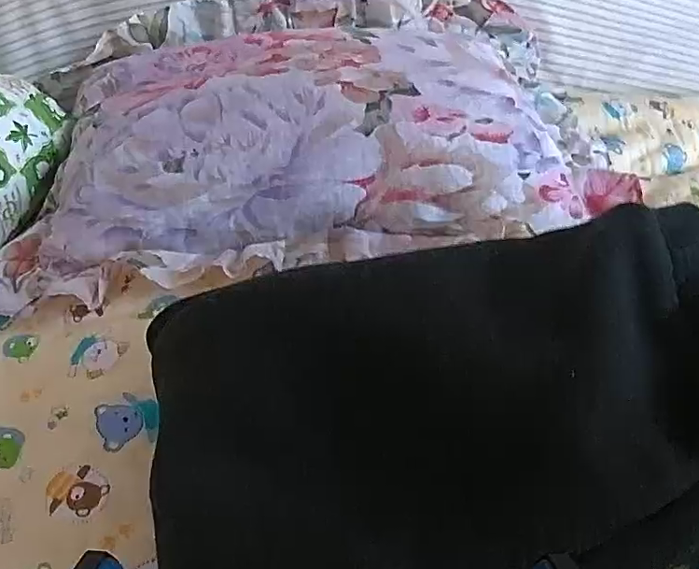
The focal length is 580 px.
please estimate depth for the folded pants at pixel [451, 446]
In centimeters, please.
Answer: 15.4 cm
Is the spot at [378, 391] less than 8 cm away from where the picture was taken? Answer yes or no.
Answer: No
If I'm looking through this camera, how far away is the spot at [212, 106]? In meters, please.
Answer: 0.375 m
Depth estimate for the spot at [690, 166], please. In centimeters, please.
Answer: 46.0 cm
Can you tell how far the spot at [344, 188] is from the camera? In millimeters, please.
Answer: 351 mm
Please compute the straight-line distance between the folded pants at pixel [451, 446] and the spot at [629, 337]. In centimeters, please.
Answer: 7.7 cm
